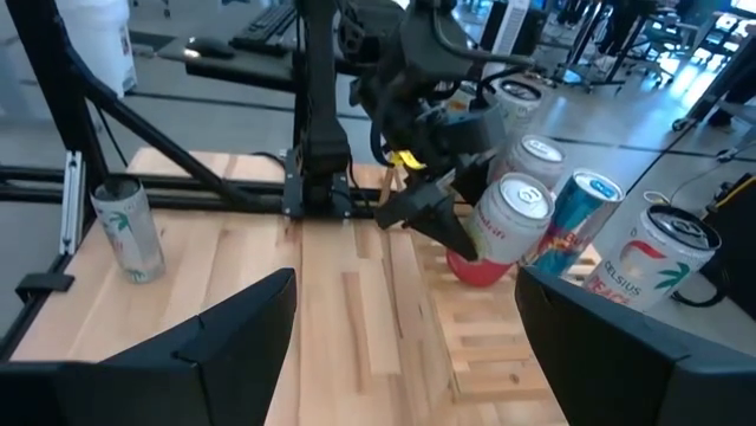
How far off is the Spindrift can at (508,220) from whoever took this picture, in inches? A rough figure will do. 13 in
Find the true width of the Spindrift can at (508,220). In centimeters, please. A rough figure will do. 6 cm
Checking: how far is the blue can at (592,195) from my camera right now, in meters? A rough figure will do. 0.36 m
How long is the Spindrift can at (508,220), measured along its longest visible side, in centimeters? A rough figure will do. 13 cm
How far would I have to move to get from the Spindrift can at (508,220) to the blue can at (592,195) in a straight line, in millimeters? 93 mm
